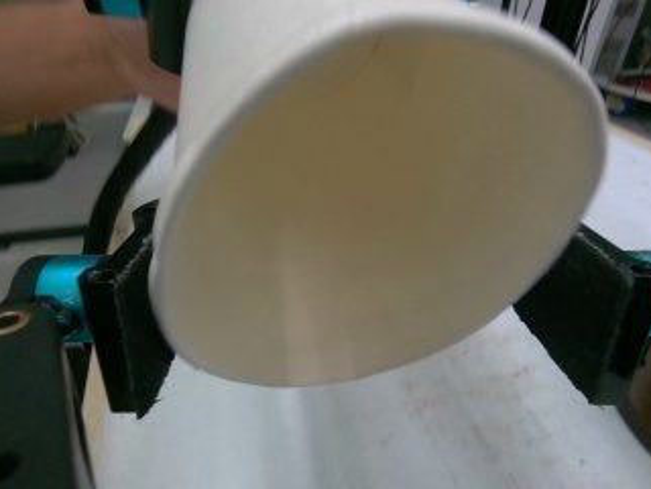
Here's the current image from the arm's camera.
<question>Checking: how far is pixel (501, 343) from my camera right now? I need it in metres. Return JSON.</question>
<answer>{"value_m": 0.24}</answer>
<question>Checking: how far is pixel (405, 447) from my camera right now? I need it in metres. Return JSON.</question>
<answer>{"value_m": 0.19}</answer>
<question>Checking: how far is pixel (574, 43) from my camera right now? I need it in metres. Return JSON.</question>
<answer>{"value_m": 1.30}</answer>
